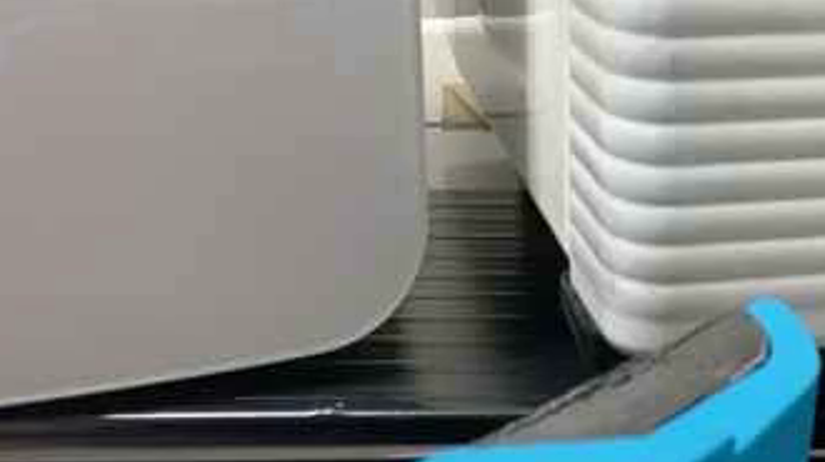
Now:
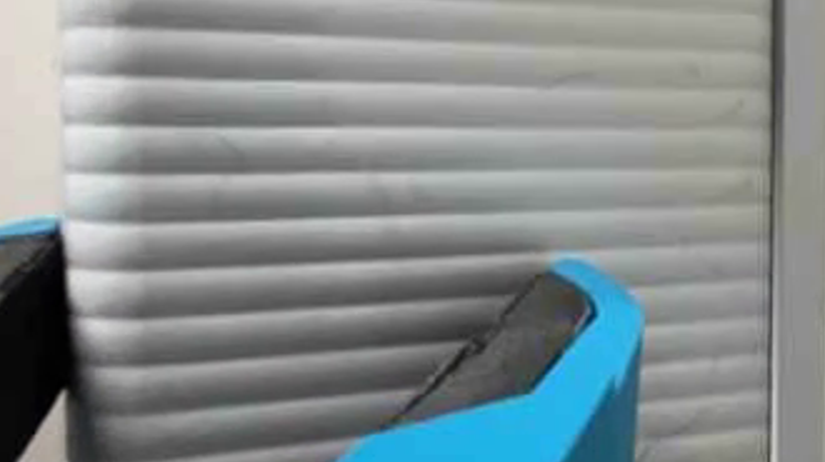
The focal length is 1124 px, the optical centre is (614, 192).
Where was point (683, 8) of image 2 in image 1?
out of view
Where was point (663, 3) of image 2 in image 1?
out of view
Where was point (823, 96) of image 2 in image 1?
out of view
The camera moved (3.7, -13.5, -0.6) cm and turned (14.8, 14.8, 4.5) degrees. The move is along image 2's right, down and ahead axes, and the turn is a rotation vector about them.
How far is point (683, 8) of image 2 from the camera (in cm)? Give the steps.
In image 1: out of view, so can't triangulate
Depth by eye: about 18.4 cm
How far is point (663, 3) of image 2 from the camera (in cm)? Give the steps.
In image 1: out of view, so can't triangulate
Depth by eye: about 18.2 cm
